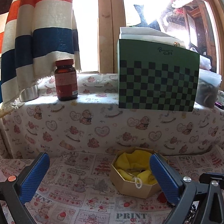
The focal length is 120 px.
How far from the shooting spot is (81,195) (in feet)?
0.602

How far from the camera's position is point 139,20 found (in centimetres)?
46.9

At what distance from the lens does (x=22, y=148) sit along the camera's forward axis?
311 millimetres

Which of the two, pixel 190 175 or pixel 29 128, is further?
pixel 29 128

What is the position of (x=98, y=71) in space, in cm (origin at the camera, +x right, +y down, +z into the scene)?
(-4.4, -14.3, 39.6)

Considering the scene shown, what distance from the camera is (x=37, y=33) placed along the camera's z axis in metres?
0.169

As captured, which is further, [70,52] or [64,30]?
[70,52]

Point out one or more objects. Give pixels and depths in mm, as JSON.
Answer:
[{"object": "brown bottle", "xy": [66, 80], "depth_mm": 259}, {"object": "striped cloth", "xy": [21, 38], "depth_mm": 146}, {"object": "green checkered box", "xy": [157, 80], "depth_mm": 207}]

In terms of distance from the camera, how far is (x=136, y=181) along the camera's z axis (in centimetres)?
17.3

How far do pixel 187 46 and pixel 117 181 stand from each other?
1.108m

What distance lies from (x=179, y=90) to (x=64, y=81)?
0.836ft

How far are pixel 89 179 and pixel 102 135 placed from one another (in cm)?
11.2

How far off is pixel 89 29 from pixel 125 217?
537 mm

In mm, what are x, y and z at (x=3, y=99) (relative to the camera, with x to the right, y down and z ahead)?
(-227, -31, 173)

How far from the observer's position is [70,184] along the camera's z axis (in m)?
0.204

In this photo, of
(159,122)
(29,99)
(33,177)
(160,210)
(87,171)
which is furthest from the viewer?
(29,99)

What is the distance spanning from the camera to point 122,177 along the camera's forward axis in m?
0.194

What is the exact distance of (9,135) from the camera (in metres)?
0.279
